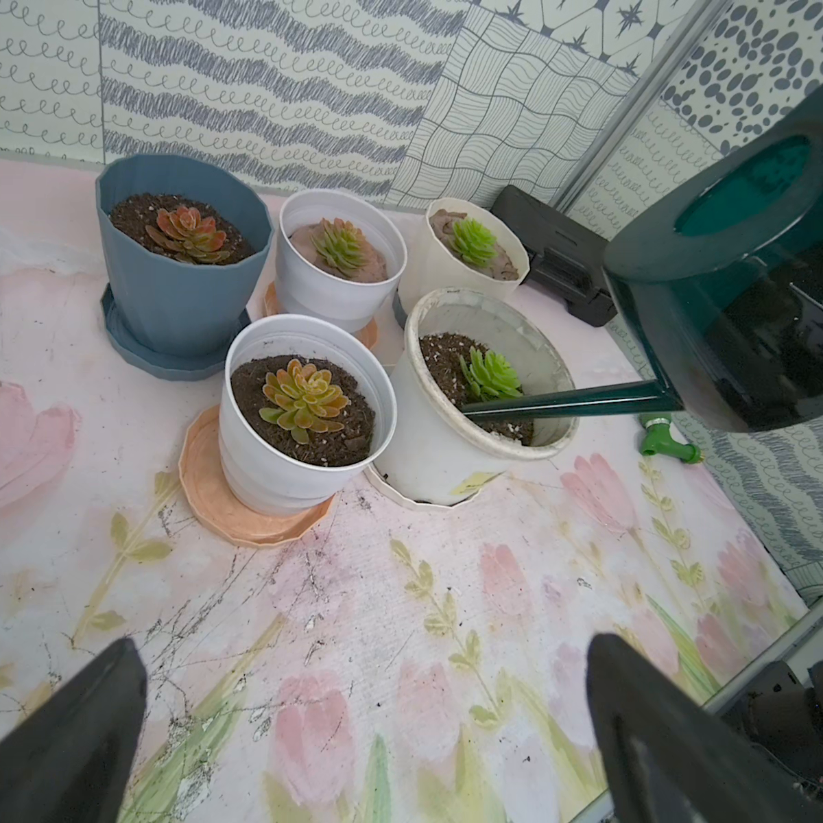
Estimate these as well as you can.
Is the gripper going to be short of the succulent at pixel 489,371 even after moving 30 inches in the direction it points? (Y/N)
N
What is the current distance between the fingertips and the cream pot at pixel 435,455, in inches? Just the number.
11.5
how much left or right till im lined up with the succulent at pixel 489,371
(Unit: inches)
4.3 right
